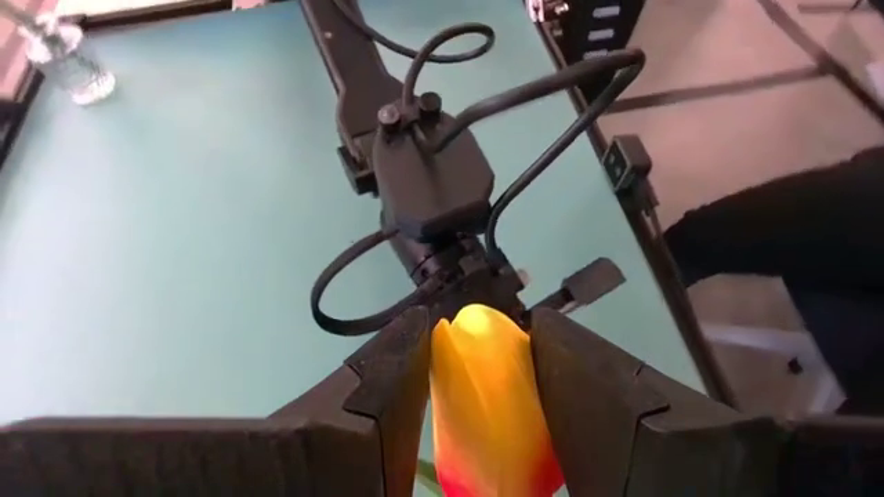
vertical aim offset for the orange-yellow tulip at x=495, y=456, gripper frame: down: 0.7 inches
